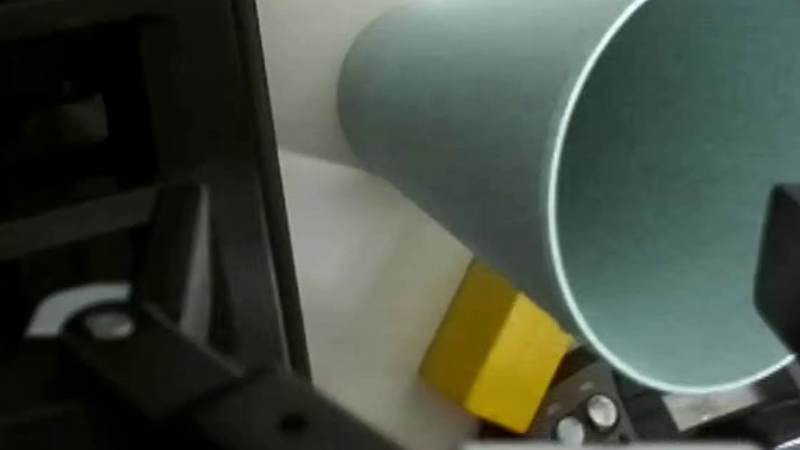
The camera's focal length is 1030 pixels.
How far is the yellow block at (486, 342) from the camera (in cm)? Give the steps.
Physical span ≈ 3.7 cm
Edge pixels: (443, 320), (552, 375)
Span in the image = √((552 - 443)² + (375 - 320)²) = 122 px
Distance = focal length × physical span / span in the image = 1030 × 3.7 / 122 = 31.2 cm
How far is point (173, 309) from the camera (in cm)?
12.4
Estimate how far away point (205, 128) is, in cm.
26.2
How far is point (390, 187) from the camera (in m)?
0.321
